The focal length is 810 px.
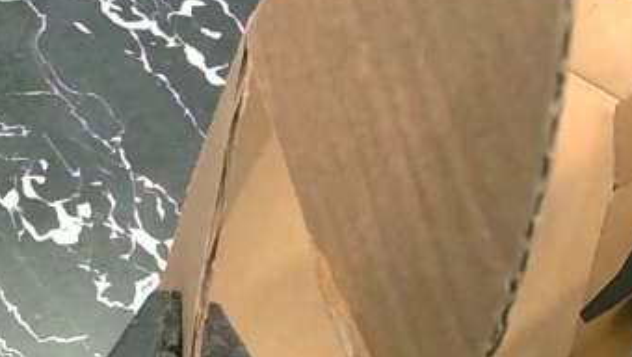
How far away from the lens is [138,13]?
43.1 cm

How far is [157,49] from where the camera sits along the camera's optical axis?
0.423m

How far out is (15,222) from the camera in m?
0.350

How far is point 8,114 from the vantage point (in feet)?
1.234

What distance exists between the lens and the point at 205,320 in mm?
125

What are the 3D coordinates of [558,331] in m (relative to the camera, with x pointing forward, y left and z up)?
(0.382, -0.109, -0.070)

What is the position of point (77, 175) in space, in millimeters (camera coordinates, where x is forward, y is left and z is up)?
(372, 114, 2)

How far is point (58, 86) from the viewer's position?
1.287 ft

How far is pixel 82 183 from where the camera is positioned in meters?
0.370

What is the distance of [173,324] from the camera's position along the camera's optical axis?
124mm

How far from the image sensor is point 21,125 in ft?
1.231

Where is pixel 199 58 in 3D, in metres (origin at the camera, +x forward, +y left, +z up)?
(0.428, 0.063, 0.064)
